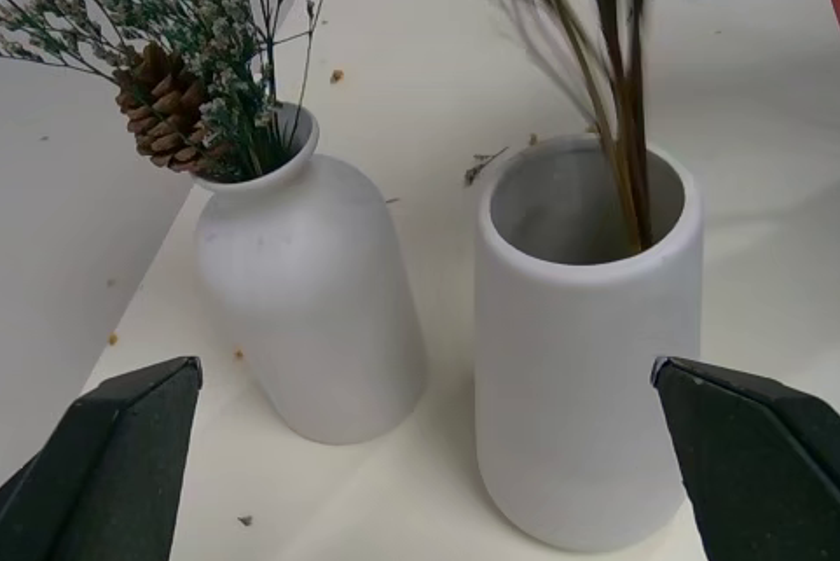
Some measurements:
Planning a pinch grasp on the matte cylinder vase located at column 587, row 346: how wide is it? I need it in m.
0.060 m.
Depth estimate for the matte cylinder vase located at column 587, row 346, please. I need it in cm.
17.5 cm.
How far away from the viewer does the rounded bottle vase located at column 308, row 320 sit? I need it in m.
0.232 m.
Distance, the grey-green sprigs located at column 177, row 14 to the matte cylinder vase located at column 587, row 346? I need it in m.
0.132 m.
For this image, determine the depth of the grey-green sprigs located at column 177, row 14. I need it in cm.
17.0 cm.
